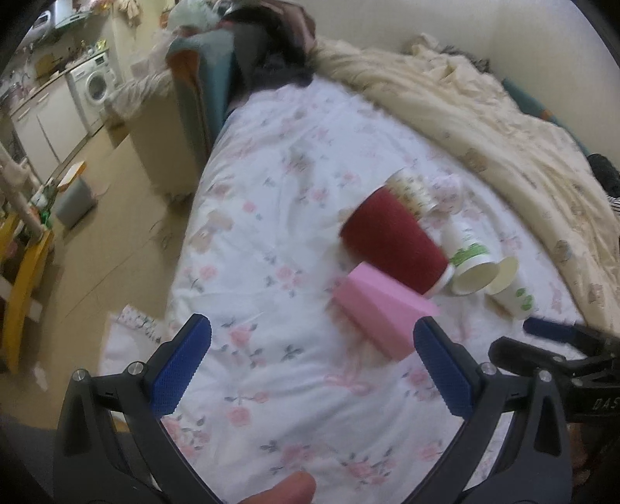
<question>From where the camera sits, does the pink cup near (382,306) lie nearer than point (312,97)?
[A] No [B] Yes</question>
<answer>[B] Yes</answer>
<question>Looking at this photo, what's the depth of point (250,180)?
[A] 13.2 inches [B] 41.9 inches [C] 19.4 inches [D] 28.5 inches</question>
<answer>[A] 13.2 inches</answer>
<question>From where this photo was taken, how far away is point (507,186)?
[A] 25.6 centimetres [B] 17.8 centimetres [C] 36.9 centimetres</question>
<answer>[C] 36.9 centimetres</answer>
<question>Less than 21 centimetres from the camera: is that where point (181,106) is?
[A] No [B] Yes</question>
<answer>[A] No</answer>
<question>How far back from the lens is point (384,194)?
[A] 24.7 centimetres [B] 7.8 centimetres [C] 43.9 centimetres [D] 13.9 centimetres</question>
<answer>[A] 24.7 centimetres</answer>
